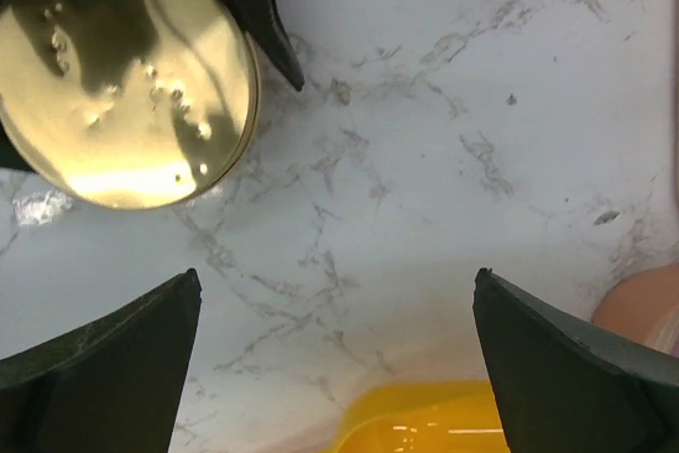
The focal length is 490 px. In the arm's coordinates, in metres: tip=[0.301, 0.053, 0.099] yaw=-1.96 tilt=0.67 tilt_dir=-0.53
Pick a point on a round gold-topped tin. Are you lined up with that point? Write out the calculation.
Round gold-topped tin: at (123, 68)
Where the gripper would land if lowered vertically: (316, 231)
Offset right in the picture: about -0.064 m
Offset up in the picture: about 0.068 m
Picture right, in the arm's axes = (cos(yaw), sin(yaw)) = (cos(-1.96), sin(-1.96)) = (-0.379, -0.925)
Picture up, in the arm's axes = (-sin(yaw), cos(yaw)) = (0.925, -0.379)
Move = offset right * picture right + offset up * picture up = -0.064 * (-0.379, -0.925) + 0.068 * (0.925, -0.379) = (0.087, 0.033) m
Target = tip + move = (0.301, 0.053) + (0.087, 0.033) = (0.388, 0.086) m
Length of the move = sqrt(0.087^2 + 0.033^2) = 0.093 m
Lined up (within 0.02 m)? 0.093 >= 0.02, so no
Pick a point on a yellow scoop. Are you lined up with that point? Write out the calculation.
Yellow scoop: at (416, 446)
Where the gripper would land if lowered vertically: (316, 231)
Offset right in the picture: about 0.049 m
Offset up in the picture: about -0.113 m
Picture right, in the arm's axes = (cos(yaw), sin(yaw)) = (cos(-1.96), sin(-1.96)) = (-0.379, -0.925)
Picture up, in the arm's axes = (-sin(yaw), cos(yaw)) = (0.925, -0.379)
Move = offset right * picture right + offset up * picture up = 0.049 * (-0.379, -0.925) + (-0.113) * (0.925, -0.379) = (-0.123, -0.002) m
Target = tip + move = (0.301, 0.053) + (-0.123, -0.002) = (0.178, 0.051) m
Length of the move = sqrt((-0.123)^2 + (-0.002)^2) = 0.123 m
Lined up (within 0.02 m)? 0.123 >= 0.02, so no
